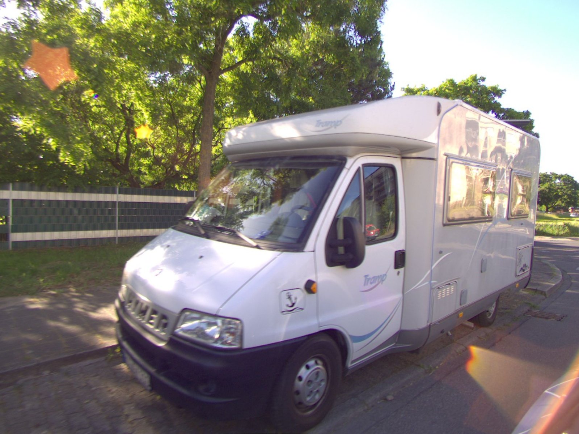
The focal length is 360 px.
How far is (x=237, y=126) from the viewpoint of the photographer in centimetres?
389

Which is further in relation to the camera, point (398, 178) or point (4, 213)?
point (4, 213)

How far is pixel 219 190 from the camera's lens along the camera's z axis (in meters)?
3.75

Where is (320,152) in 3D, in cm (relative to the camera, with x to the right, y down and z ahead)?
(26, -52, 302)

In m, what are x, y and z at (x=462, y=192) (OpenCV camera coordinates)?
(1.69, -0.23, 3.63)

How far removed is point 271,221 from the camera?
2824mm

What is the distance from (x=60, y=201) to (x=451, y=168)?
940 centimetres

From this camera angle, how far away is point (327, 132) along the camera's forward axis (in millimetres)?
2868

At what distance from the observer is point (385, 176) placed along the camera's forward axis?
128 inches

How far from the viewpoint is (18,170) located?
10225 millimetres

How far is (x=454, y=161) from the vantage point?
11.6 feet

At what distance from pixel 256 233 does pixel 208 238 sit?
1.34 ft

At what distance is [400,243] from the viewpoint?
10.3 feet

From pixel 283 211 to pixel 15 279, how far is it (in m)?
4.52

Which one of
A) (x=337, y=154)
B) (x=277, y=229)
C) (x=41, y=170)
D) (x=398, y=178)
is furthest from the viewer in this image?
(x=41, y=170)

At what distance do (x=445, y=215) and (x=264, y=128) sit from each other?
1.86 m

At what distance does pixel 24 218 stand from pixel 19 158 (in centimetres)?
144

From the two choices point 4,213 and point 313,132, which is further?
point 4,213

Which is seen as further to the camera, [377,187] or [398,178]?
[377,187]

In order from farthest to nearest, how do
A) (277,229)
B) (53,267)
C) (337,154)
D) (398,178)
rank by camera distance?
1. (53,267)
2. (398,178)
3. (337,154)
4. (277,229)

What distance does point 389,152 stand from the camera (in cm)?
309

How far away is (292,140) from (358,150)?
0.59 meters

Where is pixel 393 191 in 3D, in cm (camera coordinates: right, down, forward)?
(92, -22, 324)
